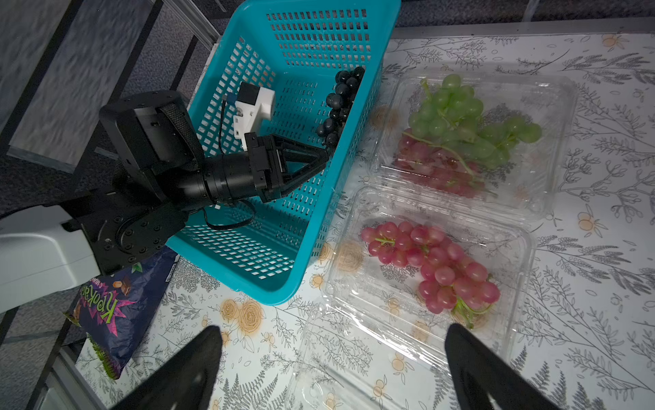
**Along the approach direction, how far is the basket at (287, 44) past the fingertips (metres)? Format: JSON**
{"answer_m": 0.392}

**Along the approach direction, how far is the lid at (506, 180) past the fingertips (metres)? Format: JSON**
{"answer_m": 0.190}

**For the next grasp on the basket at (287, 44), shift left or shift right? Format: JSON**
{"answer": "left"}

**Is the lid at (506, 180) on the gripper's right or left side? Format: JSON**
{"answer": "right"}

